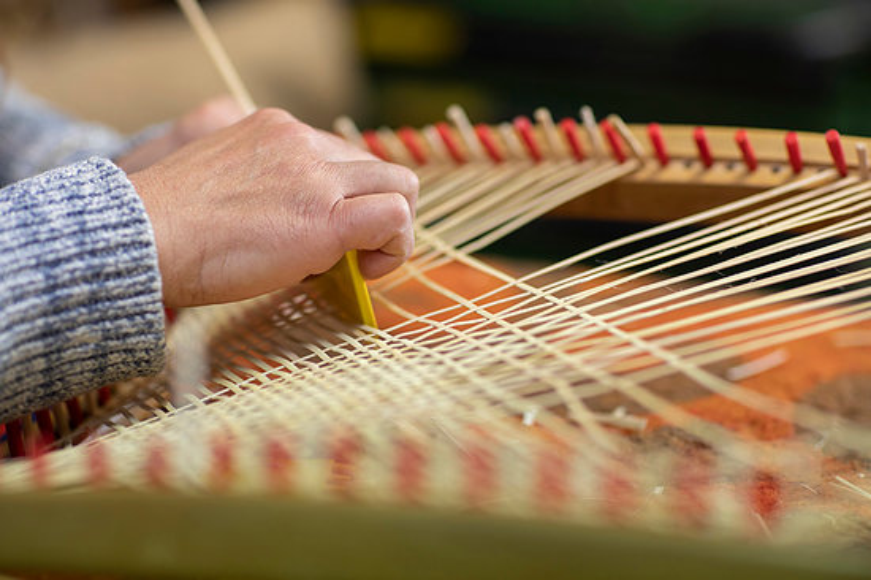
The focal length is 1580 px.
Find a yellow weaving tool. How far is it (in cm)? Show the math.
Pixel: (349, 290)
Edge pixels: (334, 265), (372, 327)
Size in the image = √((372 − 334)² + (327 − 265)²) = 73 px
Actual size ≈ 2.6 cm
Distance = focal length × actual size / size in the image = 1580 × 2.6 / 73 = 56.3 cm
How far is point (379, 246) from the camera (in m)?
0.560
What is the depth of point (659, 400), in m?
0.508
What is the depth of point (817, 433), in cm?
53.9
